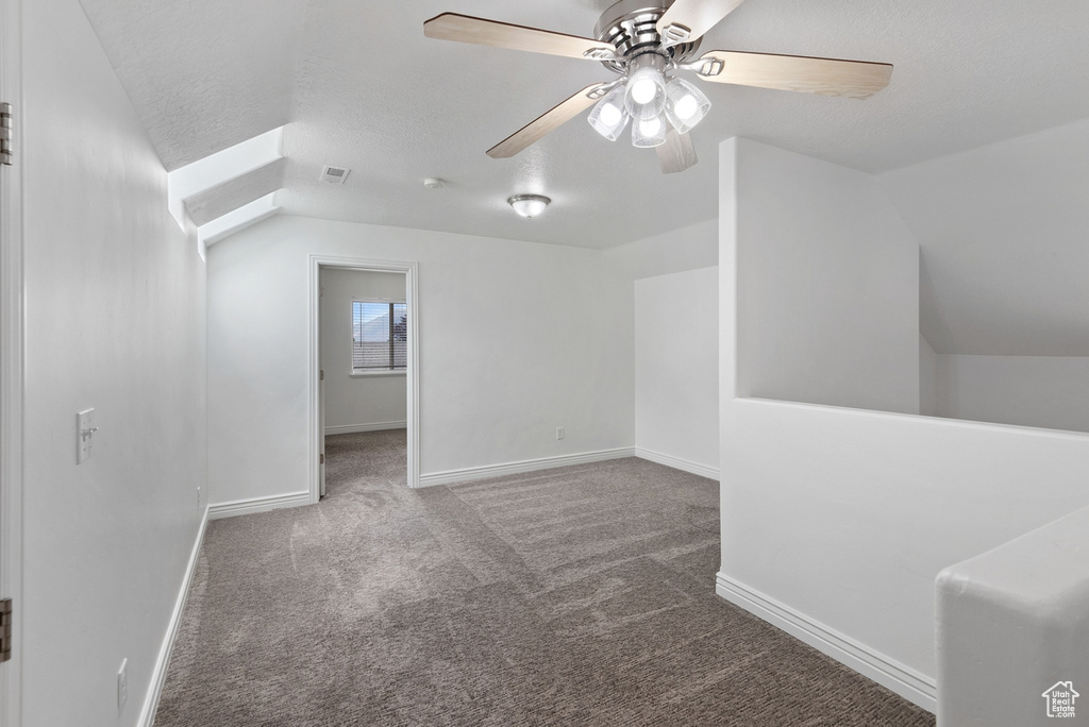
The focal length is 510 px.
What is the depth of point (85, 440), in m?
1.189
